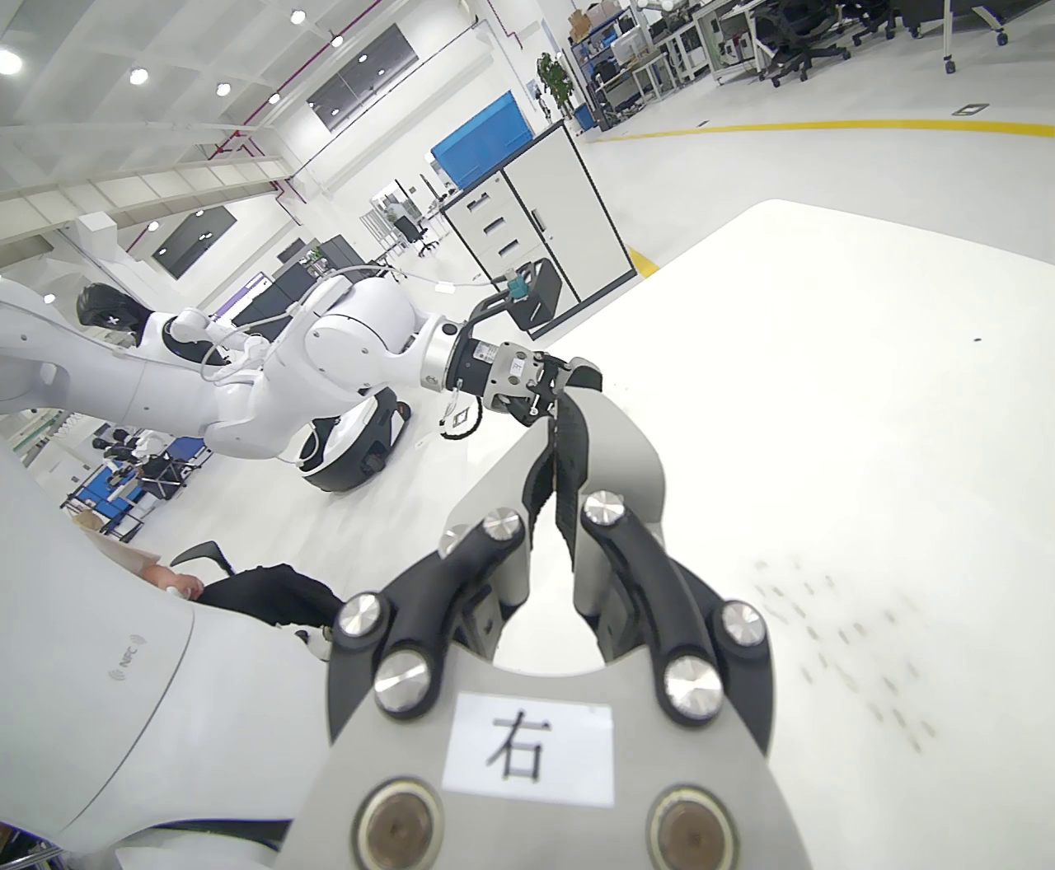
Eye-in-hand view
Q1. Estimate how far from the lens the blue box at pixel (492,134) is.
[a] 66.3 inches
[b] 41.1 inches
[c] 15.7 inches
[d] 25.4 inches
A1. a

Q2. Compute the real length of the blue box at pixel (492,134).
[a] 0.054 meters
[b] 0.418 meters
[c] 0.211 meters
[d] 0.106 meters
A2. b

